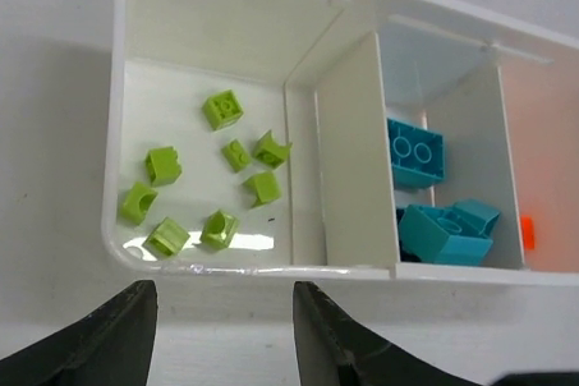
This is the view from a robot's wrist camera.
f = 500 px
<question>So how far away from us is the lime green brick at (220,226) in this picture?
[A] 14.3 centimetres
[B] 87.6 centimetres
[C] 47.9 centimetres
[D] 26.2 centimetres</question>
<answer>[D]</answer>
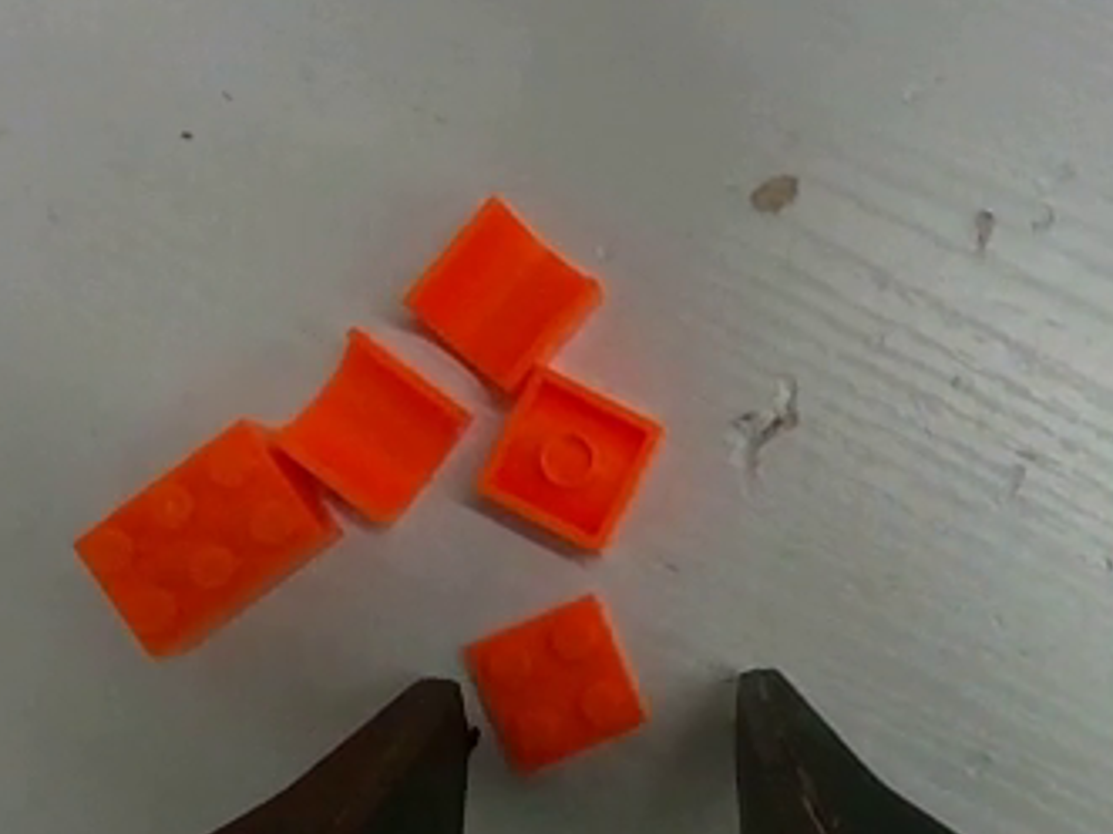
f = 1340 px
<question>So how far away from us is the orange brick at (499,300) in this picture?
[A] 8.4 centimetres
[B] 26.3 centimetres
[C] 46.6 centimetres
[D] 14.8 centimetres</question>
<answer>[D]</answer>
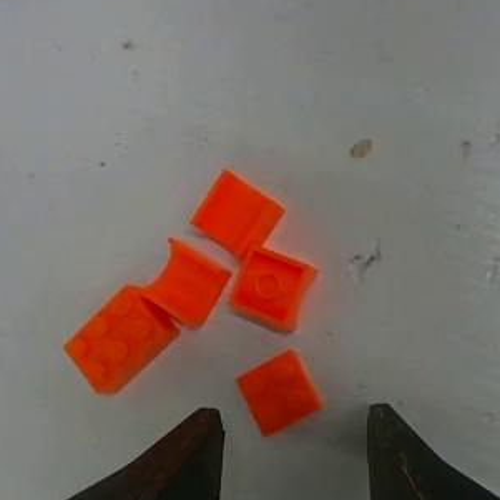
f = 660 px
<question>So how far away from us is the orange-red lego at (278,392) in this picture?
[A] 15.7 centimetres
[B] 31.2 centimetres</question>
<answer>[A]</answer>
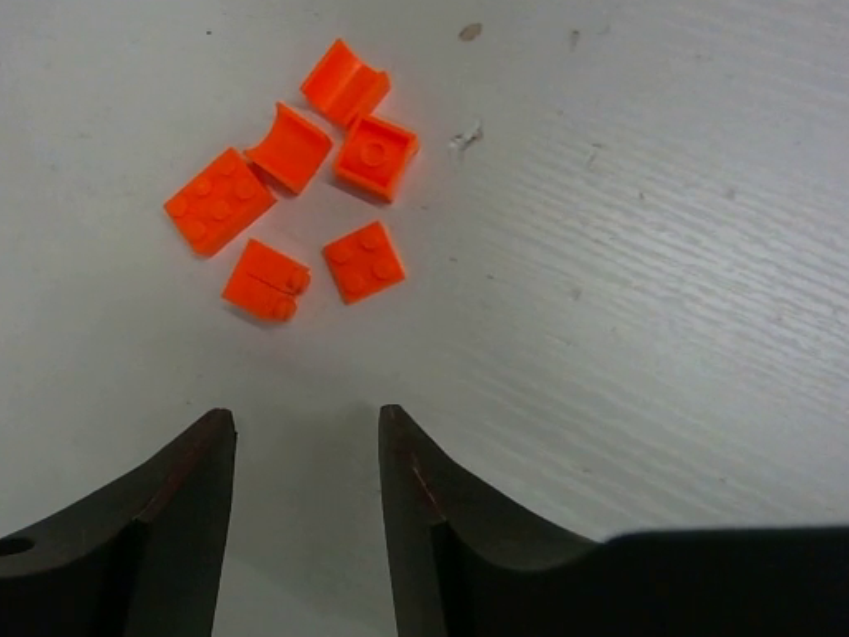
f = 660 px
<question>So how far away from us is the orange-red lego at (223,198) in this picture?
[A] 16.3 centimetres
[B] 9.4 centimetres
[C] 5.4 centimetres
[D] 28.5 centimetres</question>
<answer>[A]</answer>
